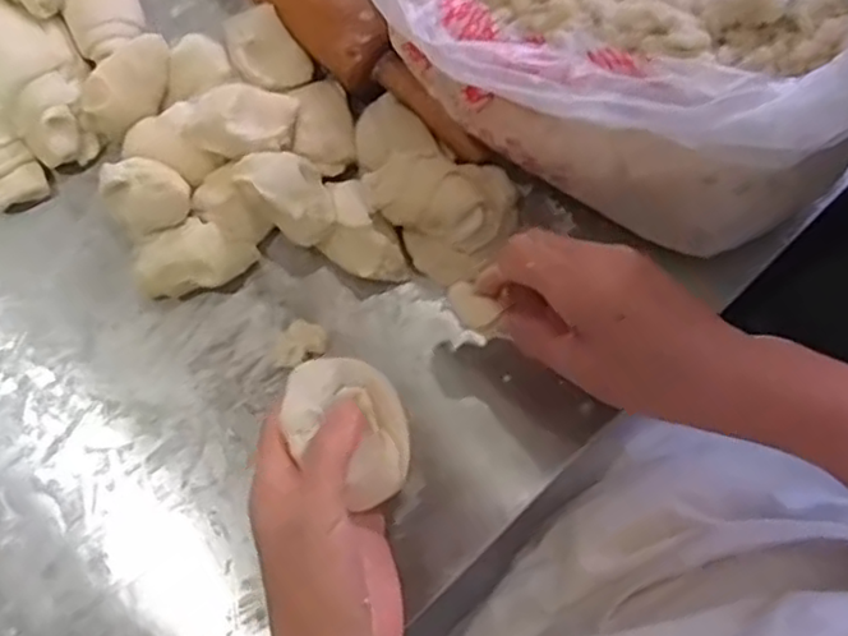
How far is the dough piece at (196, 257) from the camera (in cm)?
47.3
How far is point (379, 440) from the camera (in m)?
0.385
